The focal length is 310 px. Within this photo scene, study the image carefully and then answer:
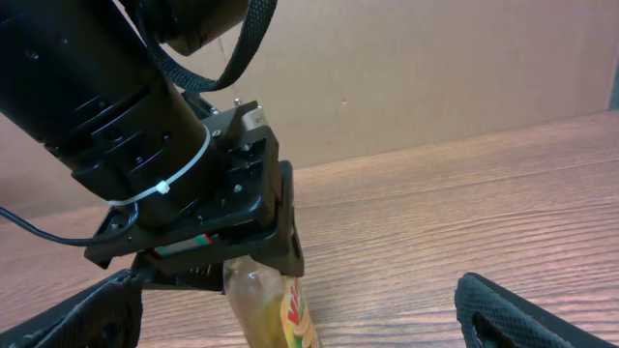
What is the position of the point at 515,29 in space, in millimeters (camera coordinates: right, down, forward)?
(348, -239, 517)

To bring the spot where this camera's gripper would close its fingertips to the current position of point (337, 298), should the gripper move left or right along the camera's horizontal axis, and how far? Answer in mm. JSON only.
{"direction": "right", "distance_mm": 32}

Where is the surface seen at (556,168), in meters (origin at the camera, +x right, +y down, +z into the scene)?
(0.358, -0.006, 0.445)

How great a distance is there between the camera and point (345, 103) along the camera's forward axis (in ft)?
1.939

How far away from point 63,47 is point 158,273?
115 millimetres

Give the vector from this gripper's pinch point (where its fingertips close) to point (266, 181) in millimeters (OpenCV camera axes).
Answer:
(-19, -31, 56)

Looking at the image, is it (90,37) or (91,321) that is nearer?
(91,321)

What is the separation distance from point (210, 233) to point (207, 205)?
13 mm

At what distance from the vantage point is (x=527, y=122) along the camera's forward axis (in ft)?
1.922

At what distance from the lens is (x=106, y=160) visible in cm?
12.1

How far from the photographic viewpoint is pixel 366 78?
0.569 metres

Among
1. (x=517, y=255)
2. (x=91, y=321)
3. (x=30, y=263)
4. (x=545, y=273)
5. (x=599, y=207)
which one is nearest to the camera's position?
(x=91, y=321)

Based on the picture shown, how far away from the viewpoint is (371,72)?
0.563 metres

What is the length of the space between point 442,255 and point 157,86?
329 millimetres

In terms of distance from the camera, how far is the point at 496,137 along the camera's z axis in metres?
0.575

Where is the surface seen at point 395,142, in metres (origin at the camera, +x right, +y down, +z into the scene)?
(0.175, -0.060, 0.620)

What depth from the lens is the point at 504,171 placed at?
470 millimetres

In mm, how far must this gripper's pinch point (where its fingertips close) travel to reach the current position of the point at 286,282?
113

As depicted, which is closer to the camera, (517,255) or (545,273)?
(545,273)

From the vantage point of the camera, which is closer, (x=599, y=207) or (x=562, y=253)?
(x=562, y=253)

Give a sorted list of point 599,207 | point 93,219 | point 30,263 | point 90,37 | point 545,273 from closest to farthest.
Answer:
point 90,37 → point 545,273 → point 599,207 → point 30,263 → point 93,219

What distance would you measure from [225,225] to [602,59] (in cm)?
69.9

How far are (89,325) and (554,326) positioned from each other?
0.101 metres

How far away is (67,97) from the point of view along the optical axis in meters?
0.107

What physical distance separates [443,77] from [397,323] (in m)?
0.443

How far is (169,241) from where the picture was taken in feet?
0.487

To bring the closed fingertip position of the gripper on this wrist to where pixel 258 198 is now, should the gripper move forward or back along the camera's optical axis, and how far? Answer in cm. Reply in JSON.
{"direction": "forward", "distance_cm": 4.6}
